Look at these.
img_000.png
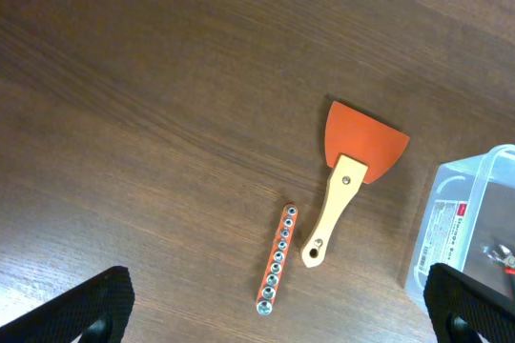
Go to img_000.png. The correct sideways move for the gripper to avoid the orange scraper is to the left.
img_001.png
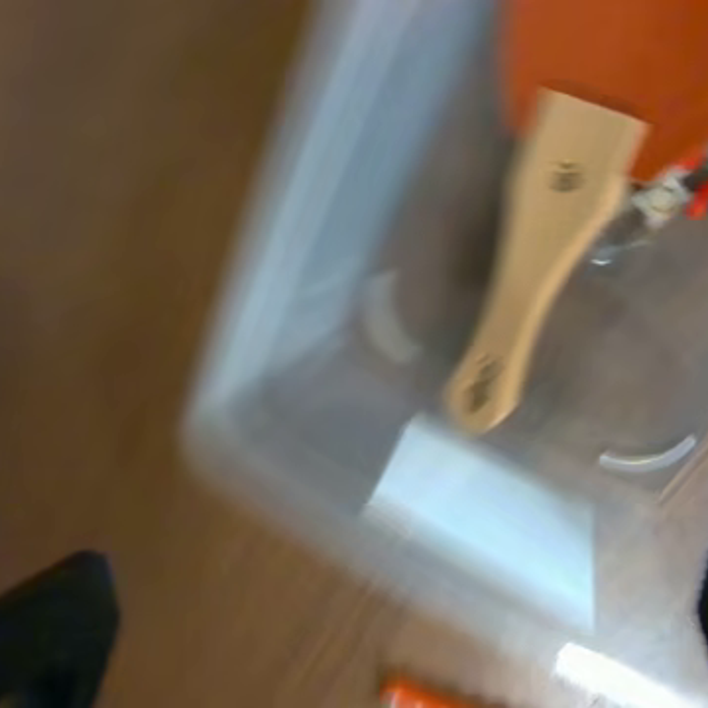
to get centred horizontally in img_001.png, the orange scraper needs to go left.
